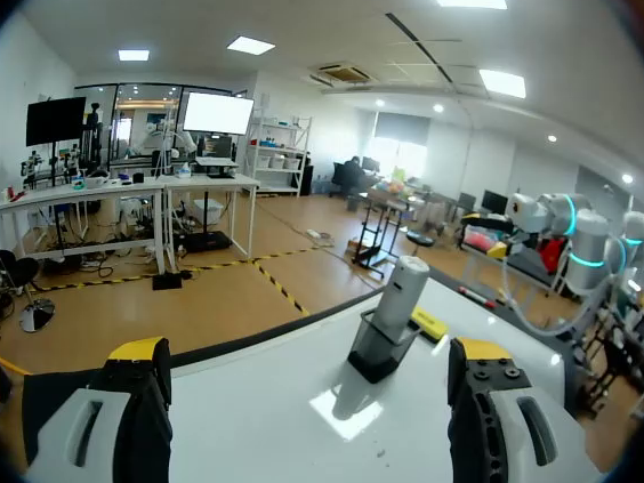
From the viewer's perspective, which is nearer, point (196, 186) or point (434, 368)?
point (434, 368)

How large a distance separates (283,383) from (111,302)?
1.646 metres

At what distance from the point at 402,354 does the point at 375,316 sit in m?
0.081

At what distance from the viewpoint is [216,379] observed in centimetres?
27.9

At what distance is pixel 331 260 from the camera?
8.331 ft

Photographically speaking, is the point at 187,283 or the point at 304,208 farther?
the point at 304,208

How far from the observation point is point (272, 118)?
13.839 feet

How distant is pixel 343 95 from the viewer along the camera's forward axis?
4.589 metres

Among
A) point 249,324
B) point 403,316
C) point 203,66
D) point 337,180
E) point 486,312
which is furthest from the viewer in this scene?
point 337,180

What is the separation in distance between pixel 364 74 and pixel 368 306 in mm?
4214

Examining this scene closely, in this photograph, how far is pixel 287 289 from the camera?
189.6 centimetres

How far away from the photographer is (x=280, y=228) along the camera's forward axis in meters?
3.119

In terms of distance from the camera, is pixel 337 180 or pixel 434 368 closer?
pixel 434 368

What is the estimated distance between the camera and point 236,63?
3370 mm

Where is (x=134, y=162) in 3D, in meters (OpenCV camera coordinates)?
(-2.290, -0.963, 2.184)

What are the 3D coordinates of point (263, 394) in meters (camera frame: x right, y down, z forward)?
(-0.079, 0.211, 0.278)

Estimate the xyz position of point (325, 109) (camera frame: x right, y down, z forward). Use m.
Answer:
(0.114, -3.019, 4.932)

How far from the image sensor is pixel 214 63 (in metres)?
3.290

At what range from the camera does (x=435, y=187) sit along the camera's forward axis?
4477mm

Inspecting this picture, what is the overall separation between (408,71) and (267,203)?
3.237 m

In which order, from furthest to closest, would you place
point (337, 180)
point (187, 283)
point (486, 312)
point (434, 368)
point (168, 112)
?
1. point (337, 180)
2. point (168, 112)
3. point (187, 283)
4. point (486, 312)
5. point (434, 368)

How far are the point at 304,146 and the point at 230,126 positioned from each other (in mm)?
3288

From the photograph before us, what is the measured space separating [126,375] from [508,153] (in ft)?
16.834
